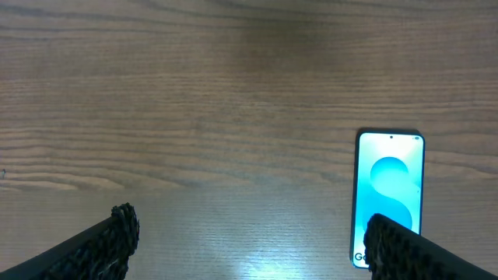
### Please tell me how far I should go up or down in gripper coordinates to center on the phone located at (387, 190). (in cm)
The TCP, moving up or down in gripper coordinates to center on the phone located at (387, 190), needs to go 10.7 centimetres down.

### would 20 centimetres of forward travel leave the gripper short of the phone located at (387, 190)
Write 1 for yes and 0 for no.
0

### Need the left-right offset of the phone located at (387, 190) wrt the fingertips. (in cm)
The off-center distance of the phone located at (387, 190) from the gripper centerline is 15.8 centimetres right.

